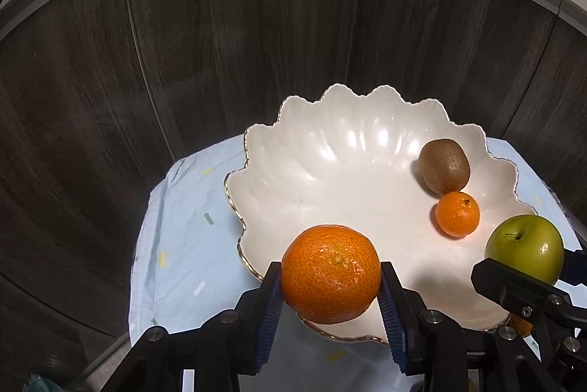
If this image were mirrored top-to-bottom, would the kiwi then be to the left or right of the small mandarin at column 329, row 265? Right.
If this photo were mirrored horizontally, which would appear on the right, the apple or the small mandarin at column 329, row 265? The small mandarin.
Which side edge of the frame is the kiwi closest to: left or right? Right.
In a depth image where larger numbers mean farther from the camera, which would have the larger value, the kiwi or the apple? The kiwi.
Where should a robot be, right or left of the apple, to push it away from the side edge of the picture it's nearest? Right.
